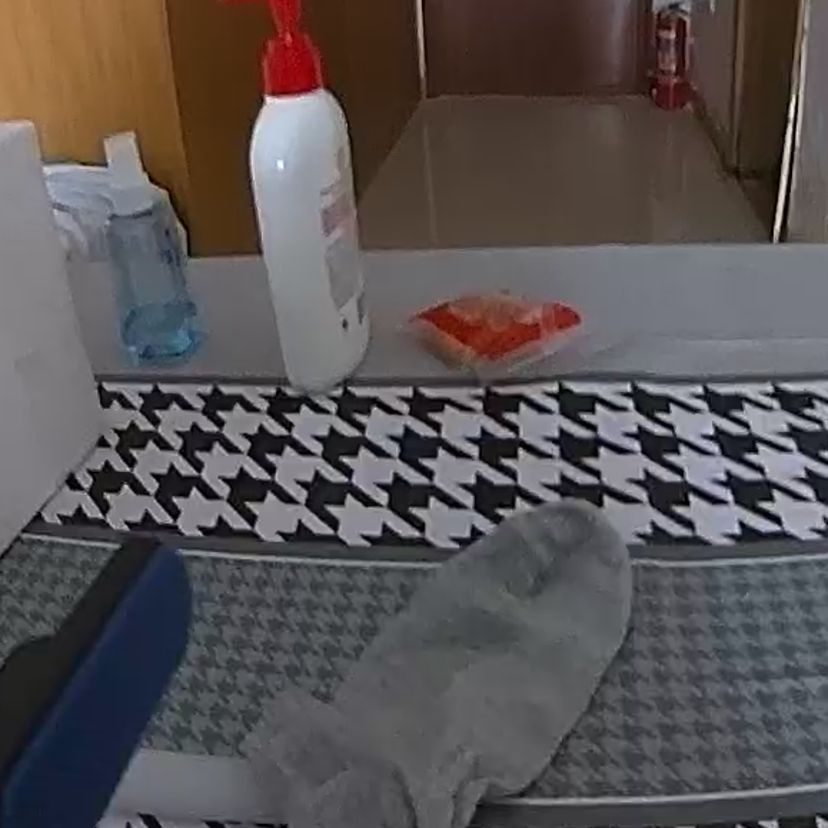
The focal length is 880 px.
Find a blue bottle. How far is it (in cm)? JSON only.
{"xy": [152, 281], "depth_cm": 44.7}
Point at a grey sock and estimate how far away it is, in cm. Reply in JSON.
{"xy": [452, 710], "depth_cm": 24.7}
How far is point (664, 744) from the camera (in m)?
0.247
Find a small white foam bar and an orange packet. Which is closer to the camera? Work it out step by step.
Small white foam bar: pixel (188, 781), depth ≈ 22.3 cm
Orange packet: pixel (498, 326), depth ≈ 44.3 cm
Compare the depths: 22.3 < 44.3
Closer to the camera: small white foam bar
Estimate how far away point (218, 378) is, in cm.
44.8
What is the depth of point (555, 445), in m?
0.393
